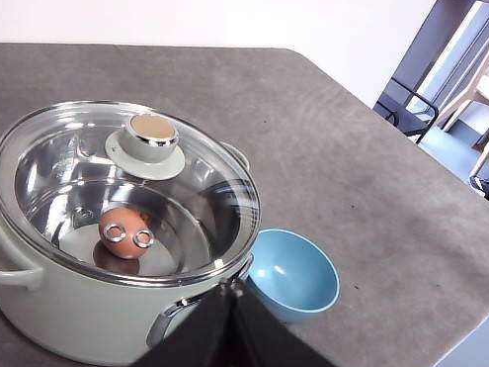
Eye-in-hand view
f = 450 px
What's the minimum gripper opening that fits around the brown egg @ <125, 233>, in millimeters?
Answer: The brown egg @ <125, 233>: about 43 mm.
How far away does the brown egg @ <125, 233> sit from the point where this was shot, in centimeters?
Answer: Roughly 42 cm.
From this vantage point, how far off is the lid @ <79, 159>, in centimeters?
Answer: Roughly 45 cm from the viewpoint.
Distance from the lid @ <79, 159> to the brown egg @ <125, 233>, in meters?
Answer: Around 0.10 m.
